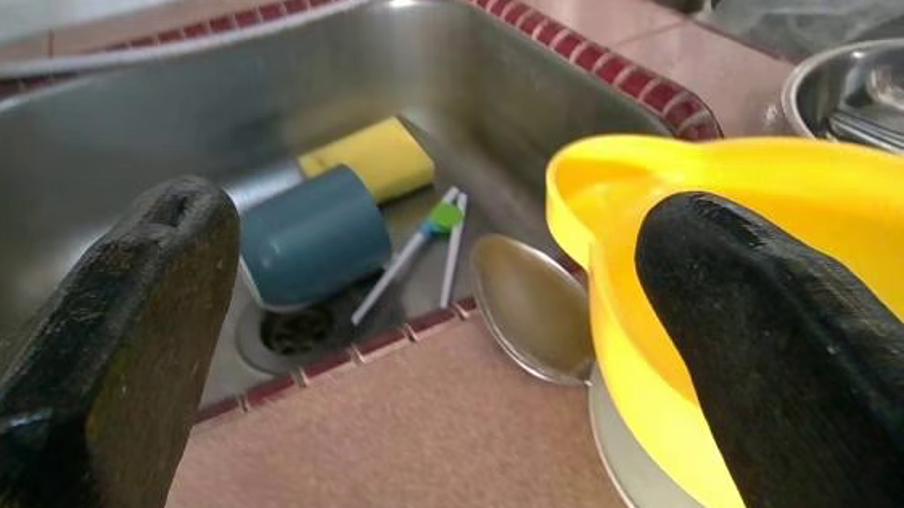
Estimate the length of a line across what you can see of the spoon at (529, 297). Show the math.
Actual size: about 4.4 cm
Opposite edges: (523, 243), (540, 378)
Size in the image = sqrt((540 - 523)^2 + (378 - 243)^2) = 136 px
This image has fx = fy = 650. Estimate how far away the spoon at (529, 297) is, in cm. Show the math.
Depth = focal length * actual size / size in the image = 650 * 4.4 / 136 = 21.0 cm
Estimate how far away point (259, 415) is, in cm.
20.4
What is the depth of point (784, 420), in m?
0.07
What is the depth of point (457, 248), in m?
0.48
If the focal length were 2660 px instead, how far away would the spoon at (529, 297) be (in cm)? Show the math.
Depth = focal length * actual size / size in the image = 2660 * 4.4 / 136 = 86.1 cm
